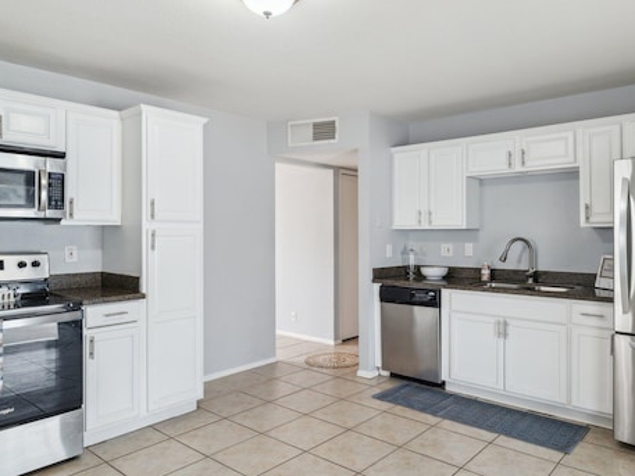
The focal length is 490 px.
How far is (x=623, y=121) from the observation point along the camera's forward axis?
3372mm

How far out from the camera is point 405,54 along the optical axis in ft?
10.3

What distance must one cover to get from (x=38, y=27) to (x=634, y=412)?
162 inches

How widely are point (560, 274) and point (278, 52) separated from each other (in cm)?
288

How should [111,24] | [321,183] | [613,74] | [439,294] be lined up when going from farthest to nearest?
1. [321,183]
2. [439,294]
3. [613,74]
4. [111,24]

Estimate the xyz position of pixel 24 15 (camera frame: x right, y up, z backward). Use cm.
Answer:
(-154, 118, -270)

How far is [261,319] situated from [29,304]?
2.32 meters

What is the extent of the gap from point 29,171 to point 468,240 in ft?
11.7

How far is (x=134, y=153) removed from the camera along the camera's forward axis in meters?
3.58

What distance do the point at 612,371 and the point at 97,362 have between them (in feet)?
11.1

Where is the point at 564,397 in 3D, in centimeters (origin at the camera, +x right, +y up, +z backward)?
(177, -114, -345)

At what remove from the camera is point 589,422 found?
11.1ft

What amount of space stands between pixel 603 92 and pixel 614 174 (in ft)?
4.09

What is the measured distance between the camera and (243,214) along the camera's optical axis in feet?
15.9

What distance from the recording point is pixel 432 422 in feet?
11.5

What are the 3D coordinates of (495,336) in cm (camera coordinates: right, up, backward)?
(140, -78, -381)

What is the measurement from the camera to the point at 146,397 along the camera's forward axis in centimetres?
352

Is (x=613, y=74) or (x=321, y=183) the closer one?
(x=613, y=74)

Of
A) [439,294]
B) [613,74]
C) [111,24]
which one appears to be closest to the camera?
[111,24]

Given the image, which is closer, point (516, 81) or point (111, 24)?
point (111, 24)

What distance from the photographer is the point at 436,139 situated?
15.9 feet

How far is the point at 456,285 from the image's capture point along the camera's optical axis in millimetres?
4107

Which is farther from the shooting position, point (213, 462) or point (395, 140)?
point (395, 140)
